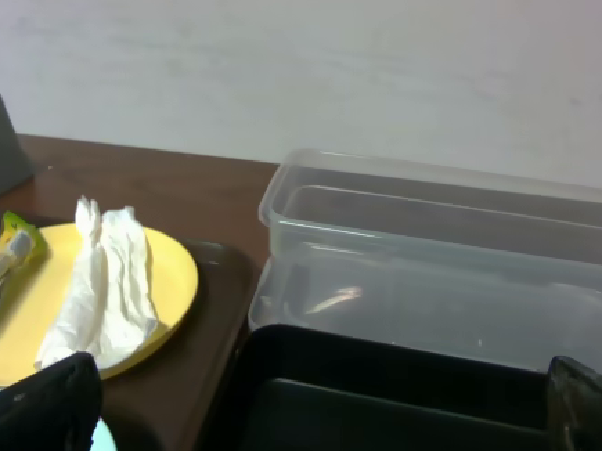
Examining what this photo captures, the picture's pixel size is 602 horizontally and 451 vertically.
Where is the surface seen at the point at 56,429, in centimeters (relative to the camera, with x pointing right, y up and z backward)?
(-4.4, -3.7, -8.2)

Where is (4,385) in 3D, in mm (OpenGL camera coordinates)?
(-179, -97, -274)

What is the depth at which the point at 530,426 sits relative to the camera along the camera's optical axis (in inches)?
11.05

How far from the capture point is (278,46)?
55.2cm

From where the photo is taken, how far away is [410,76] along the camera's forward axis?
55.2 centimetres

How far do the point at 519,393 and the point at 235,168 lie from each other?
43.6cm

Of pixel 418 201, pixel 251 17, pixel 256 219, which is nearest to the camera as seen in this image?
pixel 418 201

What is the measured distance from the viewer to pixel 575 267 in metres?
0.27

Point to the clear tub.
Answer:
(486, 259)

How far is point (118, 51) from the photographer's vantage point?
57.8 cm

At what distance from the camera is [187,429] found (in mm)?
264

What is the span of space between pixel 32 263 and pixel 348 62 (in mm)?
404

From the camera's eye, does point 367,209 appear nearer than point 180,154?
Yes

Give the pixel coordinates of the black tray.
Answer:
(431, 400)

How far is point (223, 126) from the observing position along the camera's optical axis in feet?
2.01

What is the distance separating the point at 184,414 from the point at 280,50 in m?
0.44

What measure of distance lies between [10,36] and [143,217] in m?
0.33

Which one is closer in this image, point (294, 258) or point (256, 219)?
point (294, 258)

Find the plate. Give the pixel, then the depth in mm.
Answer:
(175, 281), 366 mm

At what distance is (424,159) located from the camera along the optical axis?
1.978 ft
